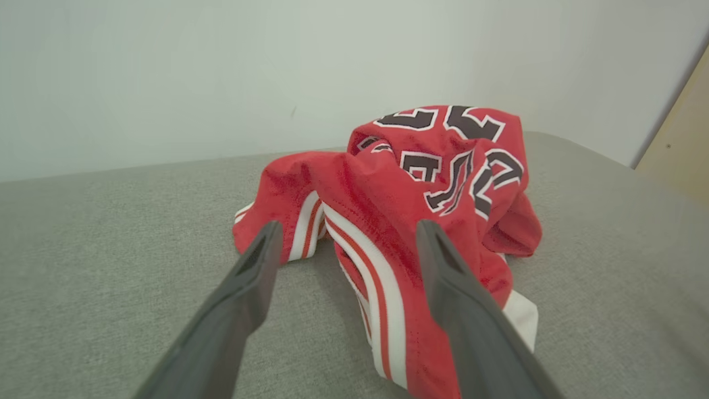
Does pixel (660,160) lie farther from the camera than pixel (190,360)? yes
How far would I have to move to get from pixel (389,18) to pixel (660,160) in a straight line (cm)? ~108.4cm
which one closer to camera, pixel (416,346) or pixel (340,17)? pixel (416,346)
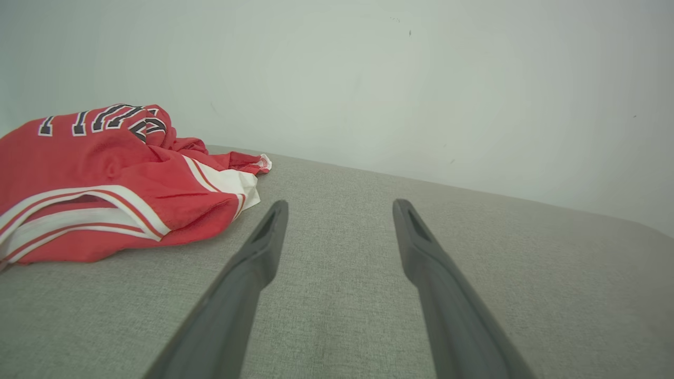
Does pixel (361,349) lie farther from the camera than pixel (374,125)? no
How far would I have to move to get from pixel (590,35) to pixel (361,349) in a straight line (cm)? ~74.4cm
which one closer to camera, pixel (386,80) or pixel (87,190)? pixel (87,190)
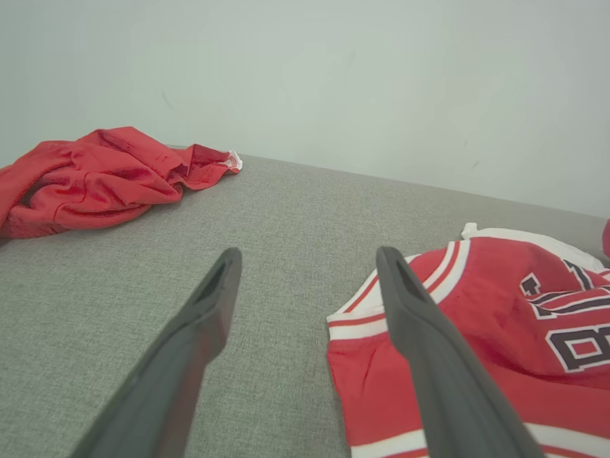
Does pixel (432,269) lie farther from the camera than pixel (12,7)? no
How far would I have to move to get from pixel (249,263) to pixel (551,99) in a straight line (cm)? ~61.3cm
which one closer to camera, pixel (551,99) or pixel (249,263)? pixel (249,263)
